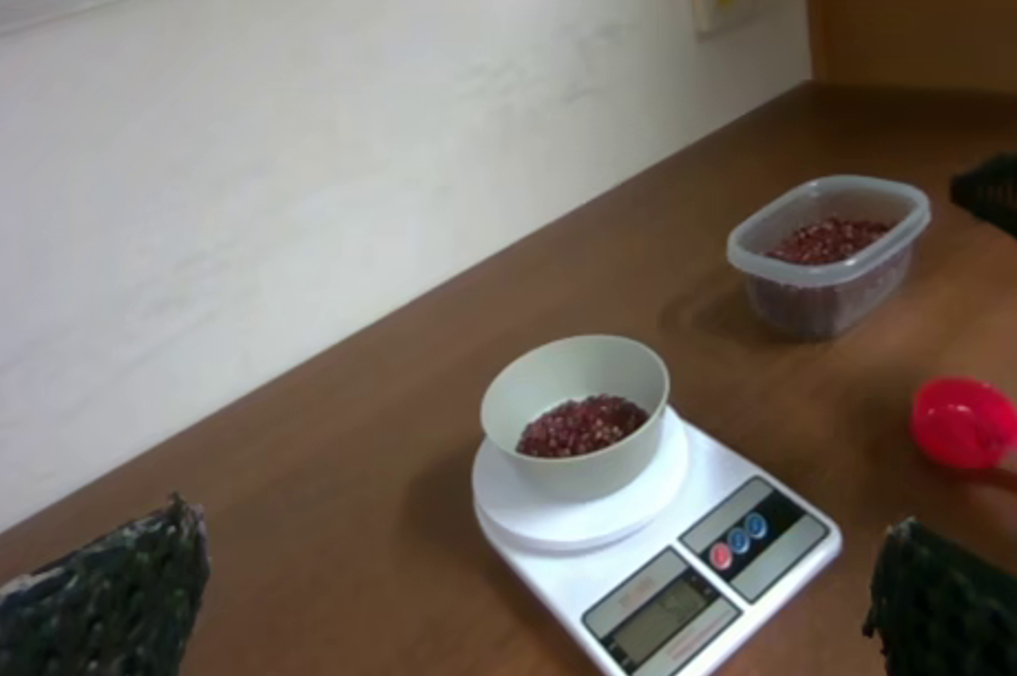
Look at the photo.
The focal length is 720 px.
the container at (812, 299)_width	17 cm
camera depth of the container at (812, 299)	55 cm
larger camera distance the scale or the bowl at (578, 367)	The bowl
